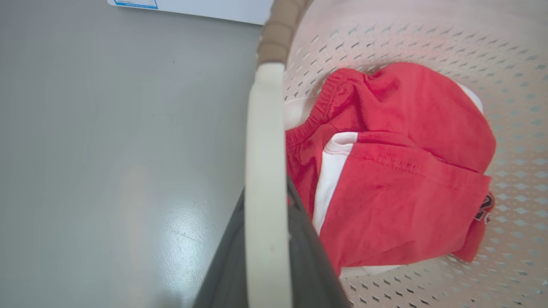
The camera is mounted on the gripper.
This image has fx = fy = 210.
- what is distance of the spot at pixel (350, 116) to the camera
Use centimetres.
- Maybe 15.7 cm.
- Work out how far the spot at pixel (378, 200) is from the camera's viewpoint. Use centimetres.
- Its depth is about 14.4 cm.
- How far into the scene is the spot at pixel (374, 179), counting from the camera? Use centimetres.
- Maybe 14.5 cm.
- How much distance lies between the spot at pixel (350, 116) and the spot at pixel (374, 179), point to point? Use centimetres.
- 4.9 cm or so.
